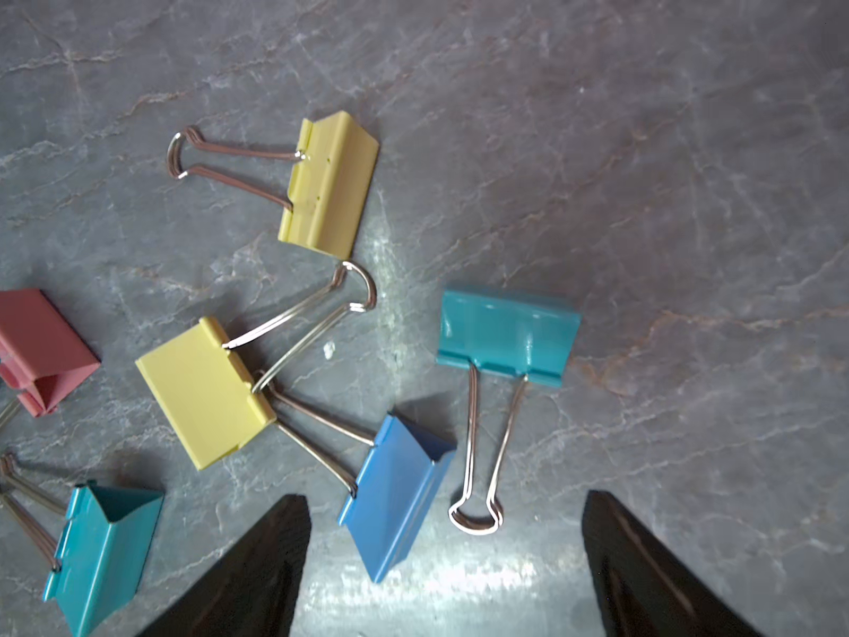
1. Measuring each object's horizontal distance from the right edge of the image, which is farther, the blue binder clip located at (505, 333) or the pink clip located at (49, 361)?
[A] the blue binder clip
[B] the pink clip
[B] the pink clip
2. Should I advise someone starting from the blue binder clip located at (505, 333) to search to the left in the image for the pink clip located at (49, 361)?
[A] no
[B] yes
[B] yes
